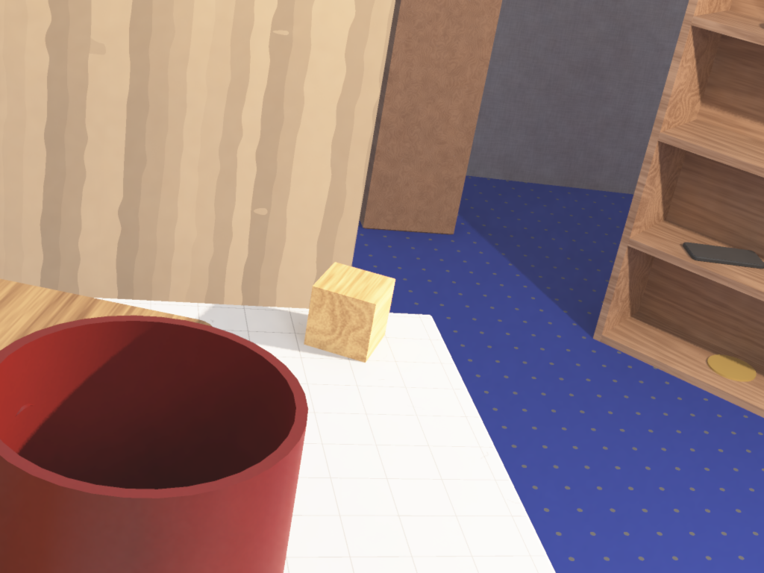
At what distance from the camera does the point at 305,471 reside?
429 mm

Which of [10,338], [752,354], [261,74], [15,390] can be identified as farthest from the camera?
[752,354]

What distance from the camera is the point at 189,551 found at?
23.1cm

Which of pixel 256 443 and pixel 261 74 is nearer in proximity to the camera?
pixel 256 443

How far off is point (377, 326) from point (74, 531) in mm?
303

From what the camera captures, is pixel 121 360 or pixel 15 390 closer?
pixel 15 390

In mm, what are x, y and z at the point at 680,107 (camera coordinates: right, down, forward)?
(536, -322, 1910)

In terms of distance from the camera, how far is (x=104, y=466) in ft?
0.99

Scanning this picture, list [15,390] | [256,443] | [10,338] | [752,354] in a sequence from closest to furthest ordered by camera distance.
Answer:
1. [15,390]
2. [256,443]
3. [10,338]
4. [752,354]

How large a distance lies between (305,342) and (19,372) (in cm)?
25.9

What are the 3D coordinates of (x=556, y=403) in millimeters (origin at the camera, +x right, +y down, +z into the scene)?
(300, 200, 1826)

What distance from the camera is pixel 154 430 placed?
11.86 inches

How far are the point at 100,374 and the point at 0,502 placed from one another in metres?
0.06

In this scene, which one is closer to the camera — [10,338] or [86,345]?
[86,345]

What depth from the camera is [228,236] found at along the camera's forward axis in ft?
2.59

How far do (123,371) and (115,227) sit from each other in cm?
49.8

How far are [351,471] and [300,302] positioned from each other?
40.2cm

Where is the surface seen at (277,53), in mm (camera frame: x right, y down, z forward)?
(-72, -161, 734)

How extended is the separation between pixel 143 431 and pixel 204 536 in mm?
77

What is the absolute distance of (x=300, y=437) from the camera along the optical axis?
0.25 metres

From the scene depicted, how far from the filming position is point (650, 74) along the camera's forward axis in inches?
107.87

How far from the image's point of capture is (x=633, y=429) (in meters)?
1.79

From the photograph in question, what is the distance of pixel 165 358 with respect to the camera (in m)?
0.29
